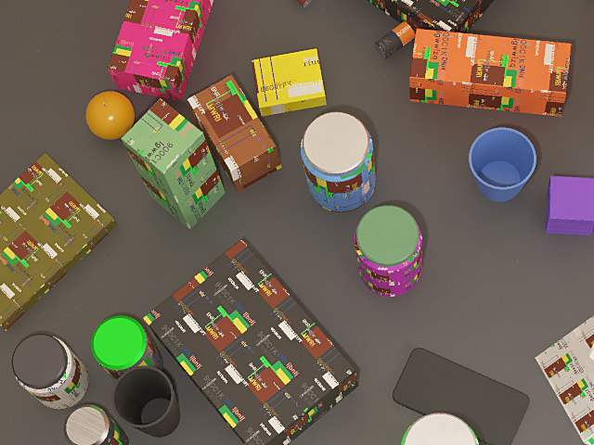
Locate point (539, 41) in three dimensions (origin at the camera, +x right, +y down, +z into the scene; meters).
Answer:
(0.309, -0.231, 1.803)

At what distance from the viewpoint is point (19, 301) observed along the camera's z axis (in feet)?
5.90

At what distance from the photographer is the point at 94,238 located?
5.974 feet

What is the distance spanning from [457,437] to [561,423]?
190 mm

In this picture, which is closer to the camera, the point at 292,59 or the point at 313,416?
the point at 313,416

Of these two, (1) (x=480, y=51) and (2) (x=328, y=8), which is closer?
(1) (x=480, y=51)

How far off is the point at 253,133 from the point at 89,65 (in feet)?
0.94

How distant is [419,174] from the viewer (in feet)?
6.02

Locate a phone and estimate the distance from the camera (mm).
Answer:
(460, 396), 1724 mm

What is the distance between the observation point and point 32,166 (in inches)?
73.19

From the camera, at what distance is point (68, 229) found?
5.987ft

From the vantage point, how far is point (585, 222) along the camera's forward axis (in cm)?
174.2

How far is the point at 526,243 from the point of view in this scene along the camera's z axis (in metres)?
1.79

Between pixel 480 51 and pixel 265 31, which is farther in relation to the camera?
pixel 265 31

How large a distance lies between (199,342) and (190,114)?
34.9cm

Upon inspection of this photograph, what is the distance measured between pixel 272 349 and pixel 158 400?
17.6cm

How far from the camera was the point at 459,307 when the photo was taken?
5.808 ft

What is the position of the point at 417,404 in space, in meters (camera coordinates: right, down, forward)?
(0.146, 0.222, 1.725)
